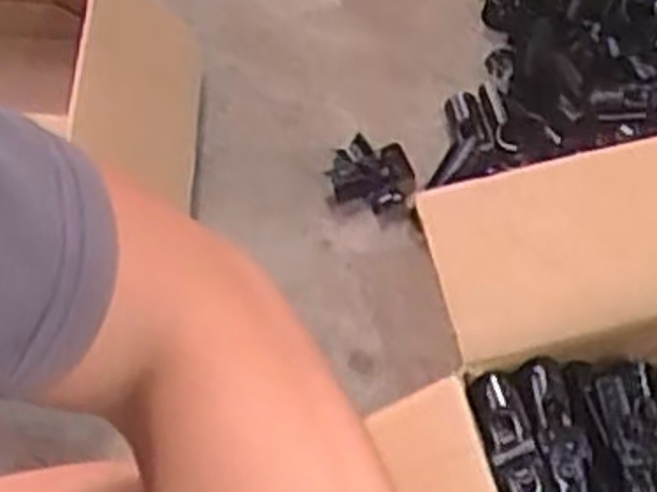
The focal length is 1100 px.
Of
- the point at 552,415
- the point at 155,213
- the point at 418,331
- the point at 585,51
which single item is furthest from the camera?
the point at 585,51

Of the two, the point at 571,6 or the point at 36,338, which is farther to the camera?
the point at 571,6

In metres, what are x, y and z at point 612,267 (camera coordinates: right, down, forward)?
(0.207, 0.016, 0.796)

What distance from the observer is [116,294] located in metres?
0.365

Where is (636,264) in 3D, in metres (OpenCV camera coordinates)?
(0.226, 0.013, 0.798)

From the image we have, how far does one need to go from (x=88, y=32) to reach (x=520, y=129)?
0.398m

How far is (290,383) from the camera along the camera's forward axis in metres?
0.371

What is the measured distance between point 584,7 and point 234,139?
13.80 inches

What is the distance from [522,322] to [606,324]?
62 millimetres

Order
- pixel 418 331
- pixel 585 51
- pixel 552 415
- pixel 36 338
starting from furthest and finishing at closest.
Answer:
pixel 585 51
pixel 418 331
pixel 552 415
pixel 36 338

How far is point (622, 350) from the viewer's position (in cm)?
81.0

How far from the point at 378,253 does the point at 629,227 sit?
0.784ft

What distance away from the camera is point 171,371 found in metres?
0.364

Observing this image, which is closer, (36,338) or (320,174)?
(36,338)

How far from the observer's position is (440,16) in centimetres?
109.8

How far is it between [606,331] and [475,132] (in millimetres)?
276

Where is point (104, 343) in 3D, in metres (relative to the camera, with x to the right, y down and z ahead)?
(-0.073, 0.032, 0.367)

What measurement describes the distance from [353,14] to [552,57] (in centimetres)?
20.5

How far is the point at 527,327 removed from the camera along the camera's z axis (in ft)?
2.557

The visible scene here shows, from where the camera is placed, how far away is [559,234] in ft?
2.648

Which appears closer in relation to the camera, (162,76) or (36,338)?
(36,338)

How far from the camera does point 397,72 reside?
1.045 m

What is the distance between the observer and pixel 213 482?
0.350 meters
